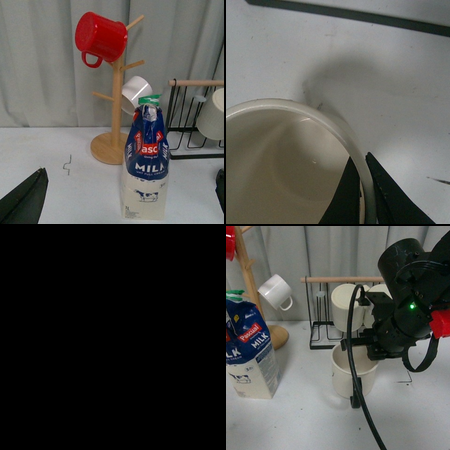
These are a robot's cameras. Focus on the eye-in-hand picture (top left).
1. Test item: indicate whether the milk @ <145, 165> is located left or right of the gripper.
For the milk @ <145, 165>, it's right.
